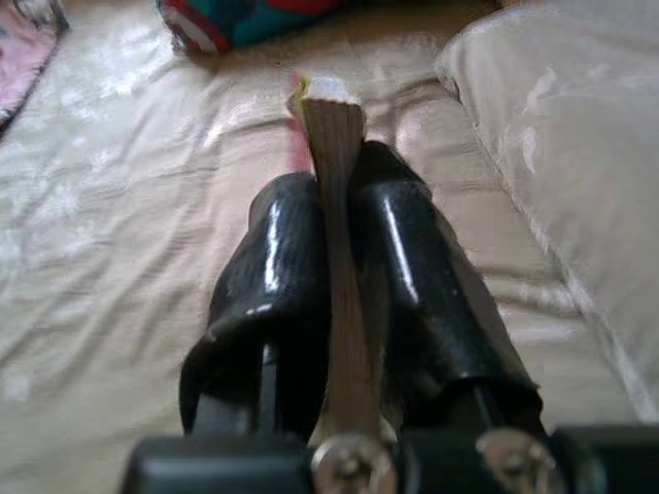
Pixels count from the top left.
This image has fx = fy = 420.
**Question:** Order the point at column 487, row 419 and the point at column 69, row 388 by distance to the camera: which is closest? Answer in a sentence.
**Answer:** The point at column 487, row 419 is closer to the camera.

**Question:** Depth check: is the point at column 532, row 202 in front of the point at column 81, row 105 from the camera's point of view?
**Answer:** yes

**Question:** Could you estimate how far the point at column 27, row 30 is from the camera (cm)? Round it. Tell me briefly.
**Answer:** About 100 cm.

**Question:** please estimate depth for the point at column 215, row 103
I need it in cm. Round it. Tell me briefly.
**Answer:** Somewhere near 75 cm.

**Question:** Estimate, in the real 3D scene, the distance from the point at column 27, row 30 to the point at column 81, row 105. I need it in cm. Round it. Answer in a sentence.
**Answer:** It's about 39 cm.

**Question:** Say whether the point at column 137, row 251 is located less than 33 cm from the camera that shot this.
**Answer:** no

